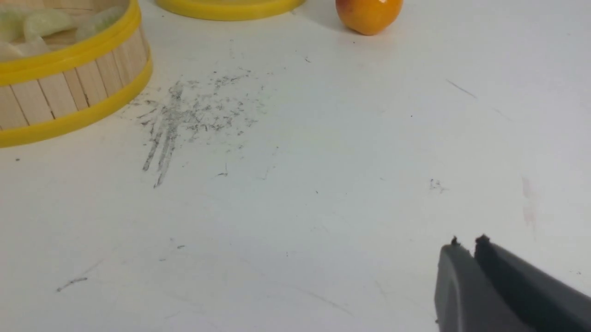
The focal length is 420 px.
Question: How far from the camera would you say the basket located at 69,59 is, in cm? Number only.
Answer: 29.1

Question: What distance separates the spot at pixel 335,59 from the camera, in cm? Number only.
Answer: 40.9

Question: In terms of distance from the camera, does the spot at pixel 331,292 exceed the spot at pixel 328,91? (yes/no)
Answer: no

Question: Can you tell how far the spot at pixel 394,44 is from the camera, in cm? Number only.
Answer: 43.2

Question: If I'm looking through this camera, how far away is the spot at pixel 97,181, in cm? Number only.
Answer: 28.6

